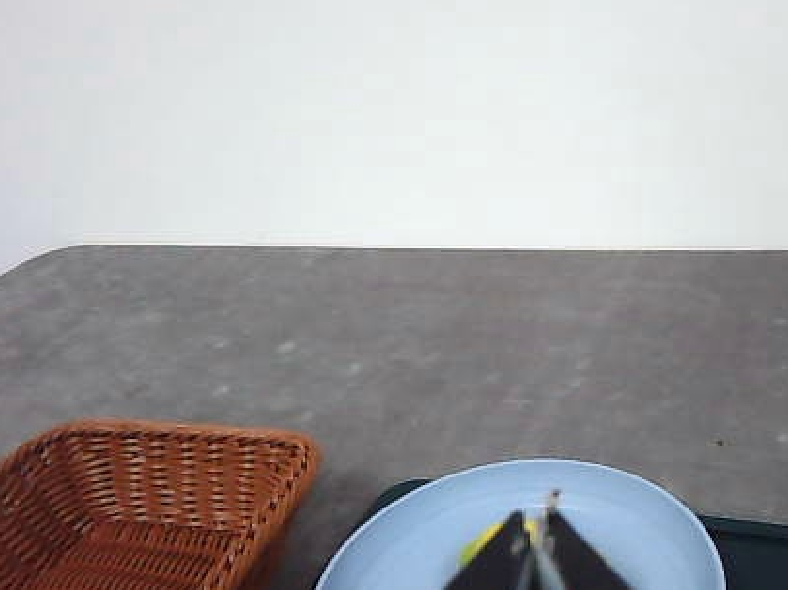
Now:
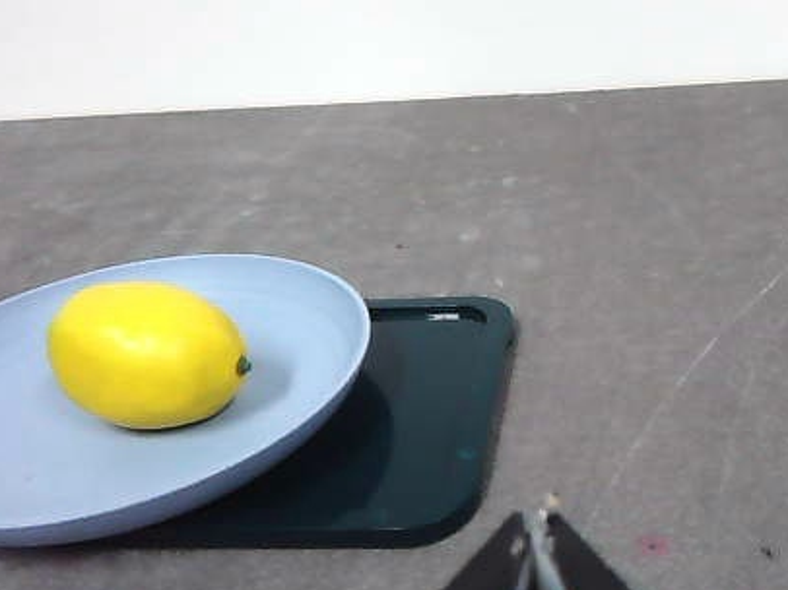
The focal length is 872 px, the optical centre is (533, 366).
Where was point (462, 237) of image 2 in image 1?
[781, 439]
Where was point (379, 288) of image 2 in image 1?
[706, 494]
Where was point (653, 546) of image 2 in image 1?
out of view
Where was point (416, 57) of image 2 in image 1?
[721, 213]
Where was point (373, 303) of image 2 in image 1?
[711, 524]
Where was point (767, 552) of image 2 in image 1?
out of view
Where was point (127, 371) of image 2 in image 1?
out of view
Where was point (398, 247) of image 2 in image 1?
[720, 444]
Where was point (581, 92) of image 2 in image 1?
out of view
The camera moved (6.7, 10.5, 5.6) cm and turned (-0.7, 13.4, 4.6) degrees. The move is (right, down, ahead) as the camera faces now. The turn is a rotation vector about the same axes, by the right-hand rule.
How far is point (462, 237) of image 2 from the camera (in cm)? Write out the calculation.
Match in image 1: (781, 439)
Lens distortion: small
Without the rotation = (781, 439) rotated by (0.7, -13.4, -4.6) degrees = (575, 414)
Shift in y = 414 - 237 = 177 px
Pixels from centre = 414 - 366 = 48 px
Depth = (focal length × move down - pixels from centre × move ahead) / shift = (872 × 10.5 - 48 × 5.6) / 177 = (9156 - 268.8) / 177 = 8887.2 / 177 = 50.2 cm
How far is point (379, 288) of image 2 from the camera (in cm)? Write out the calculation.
Match in image 1: (706, 494)
Lens distortion: small
Without the rotation = (706, 494) rotated by (0.7, -13.4, -4.6) degrees = (509, 475)
Shift in y = 475 - 288 = 187 px
Pixels from centre = 475 - 366 = 109 px
Depth = (focal length × move down - pixels from centre × move ahead) / shift = (872 × 10.5 - 109 × 5.6) / 187 = (9156 - 610.4) / 187 = 8545.6 / 187 = 45.7 cm
